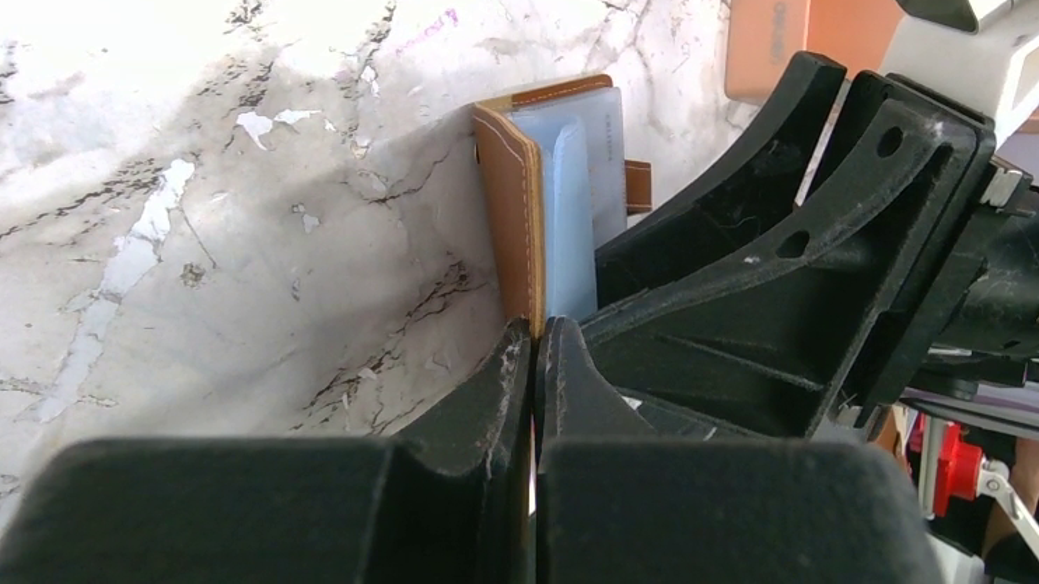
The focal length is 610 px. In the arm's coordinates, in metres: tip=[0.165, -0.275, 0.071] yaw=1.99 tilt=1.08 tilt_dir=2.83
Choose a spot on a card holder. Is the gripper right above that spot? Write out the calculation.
Card holder: at (558, 174)
Going straight down, the gripper lands at: (396, 297)
Error right in the picture ~ 0.019 m
Error up in the picture ~ 0.038 m
Picture right, in the arm's axes = (cos(yaw), sin(yaw)) = (cos(1.99), sin(1.99)) = (-0.407, 0.913)
Picture up, in the arm's axes = (-sin(yaw), cos(yaw)) = (-0.913, -0.407)
Move = error right * picture right + error up * picture up = 0.019 * (-0.407, 0.913) + 0.038 * (-0.913, -0.407) = (-0.042, 0.002) m
Target = tip + move = (0.165, -0.275) + (-0.042, 0.002) = (0.123, -0.273) m
Distance to move = sqrt((-0.042)**2 + 0.002**2) = 0.042 m
Lined up (within 0.02 m)? 0.042 >= 0.02, so no
